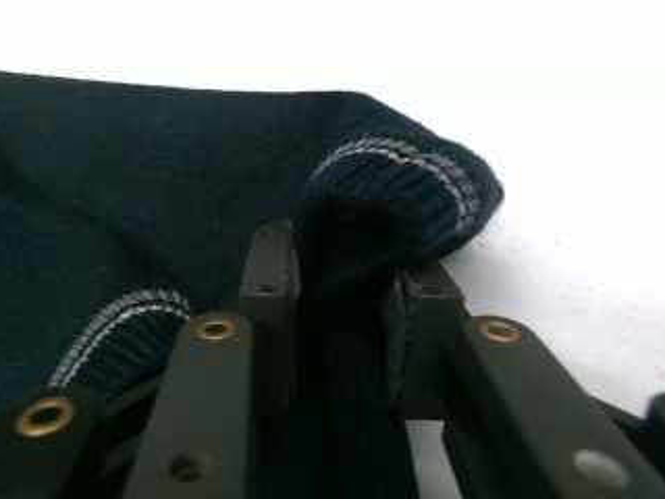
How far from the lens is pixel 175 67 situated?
0.181 m

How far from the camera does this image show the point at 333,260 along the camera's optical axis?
0.320 feet

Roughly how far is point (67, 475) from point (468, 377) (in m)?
0.054

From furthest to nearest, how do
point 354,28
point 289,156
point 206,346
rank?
1. point 354,28
2. point 289,156
3. point 206,346

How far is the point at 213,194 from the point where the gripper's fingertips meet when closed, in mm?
64

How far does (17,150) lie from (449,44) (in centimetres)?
17.2

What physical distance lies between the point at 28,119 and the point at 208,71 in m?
0.075

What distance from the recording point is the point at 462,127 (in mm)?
154

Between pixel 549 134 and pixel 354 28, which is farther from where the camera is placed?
pixel 354 28

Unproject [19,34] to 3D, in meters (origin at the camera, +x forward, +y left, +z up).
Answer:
(0.203, 0.149, 0.103)

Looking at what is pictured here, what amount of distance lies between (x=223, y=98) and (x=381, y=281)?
4.13 inches

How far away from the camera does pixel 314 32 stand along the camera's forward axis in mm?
183

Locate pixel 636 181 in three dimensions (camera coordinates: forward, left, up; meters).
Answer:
(0.140, -0.090, 0.020)

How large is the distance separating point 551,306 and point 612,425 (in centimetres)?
7.5

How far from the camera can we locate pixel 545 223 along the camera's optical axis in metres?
0.137

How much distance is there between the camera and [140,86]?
169 mm

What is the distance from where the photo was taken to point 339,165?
0.097 m

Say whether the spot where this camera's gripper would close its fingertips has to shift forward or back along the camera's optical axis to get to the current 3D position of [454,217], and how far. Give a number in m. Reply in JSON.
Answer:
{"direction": "back", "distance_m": 0.021}

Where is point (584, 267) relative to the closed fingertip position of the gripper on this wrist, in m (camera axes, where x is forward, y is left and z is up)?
(0.017, -0.070, 0.002)

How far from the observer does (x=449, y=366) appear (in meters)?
0.076

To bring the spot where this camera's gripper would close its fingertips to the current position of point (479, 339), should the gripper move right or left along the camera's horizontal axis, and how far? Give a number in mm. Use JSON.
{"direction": "right", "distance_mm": 23}

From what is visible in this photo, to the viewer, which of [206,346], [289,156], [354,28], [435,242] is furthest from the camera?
[354,28]

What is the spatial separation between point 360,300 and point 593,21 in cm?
15.0

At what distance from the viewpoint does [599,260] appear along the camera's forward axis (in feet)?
0.427

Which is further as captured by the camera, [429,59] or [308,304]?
[429,59]

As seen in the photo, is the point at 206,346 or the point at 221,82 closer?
the point at 206,346

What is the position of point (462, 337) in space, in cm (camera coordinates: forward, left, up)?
(7.4, -2.0, -1.4)
